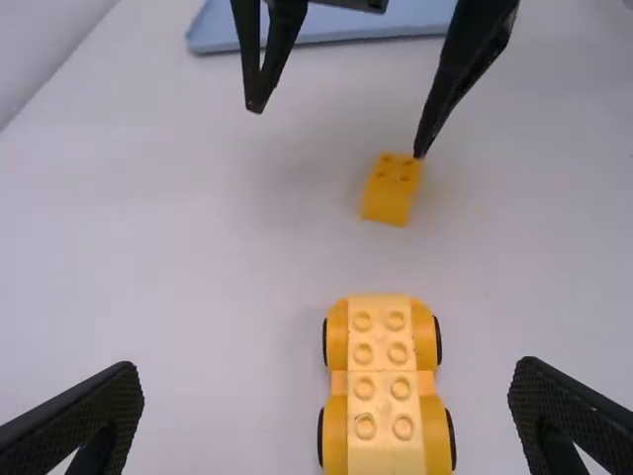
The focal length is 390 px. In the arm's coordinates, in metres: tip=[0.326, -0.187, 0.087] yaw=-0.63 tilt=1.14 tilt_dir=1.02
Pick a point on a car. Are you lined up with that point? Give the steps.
Car: pixel (387, 392)
Going straight down, the gripper lands at: (364, 448)
Error right in the image ≈ 0.012 m
Error up in the image ≈ 0.022 m
Image right, in the arm's axes = (cos(yaw), sin(yaw)) = (cos(-0.63), sin(-0.63)) = (0.808, -0.589)
Image up, in the arm's axes = (-sin(yaw), cos(yaw)) = (0.589, 0.808)
Move = error right × image right + error up × image up = 0.012 × (0.808, -0.589) + 0.022 × (0.589, 0.808) = (0.023, 0.011) m
Target = tip + move = (0.326, -0.187) + (0.023, 0.011) = (0.349, -0.176) m
Length of the move = √(0.023² + 0.011²) = 0.025 m
Lined up (within 0.02 m)? 0.025 ≥ 0.02, so no
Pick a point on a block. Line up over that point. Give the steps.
Block: pixel (393, 190)
Going straight down, the gripper lands at: (364, 448)
Error right in the image ≈ 0.030 m
Error up in the image ≈ 0.158 m
Image right, in the arm's axes = (cos(yaw), sin(yaw)) = (cos(-0.63), sin(-0.63)) = (0.808, -0.589)
Image up, in the arm's axes = (-sin(yaw), cos(yaw)) = (0.589, 0.808)
Move = error right × image right + error up × image up = 0.030 × (0.808, -0.589) + 0.158 × (0.589, 0.808) = (0.117, 0.110) m
Target = tip + move = (0.326, -0.187) + (0.117, 0.110) = (0.443, -0.077) m
Length of the move = √(0.117² + 0.110²) = 0.161 m
Already lined up (within 0.02 m)? 0.161 ≥ 0.02, so no
